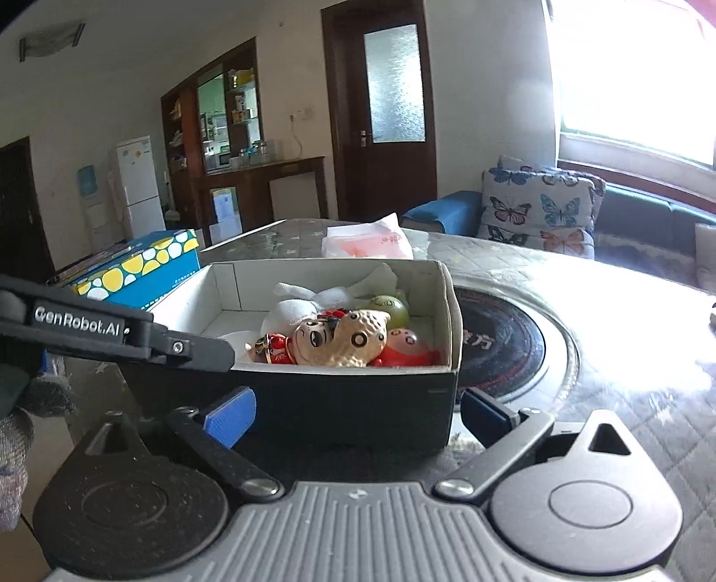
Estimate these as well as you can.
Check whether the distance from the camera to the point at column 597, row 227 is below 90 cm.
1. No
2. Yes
1.
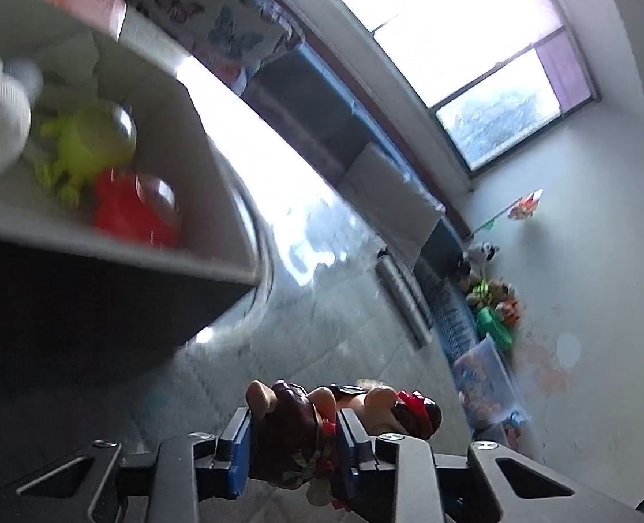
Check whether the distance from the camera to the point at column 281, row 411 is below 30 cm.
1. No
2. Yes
2.
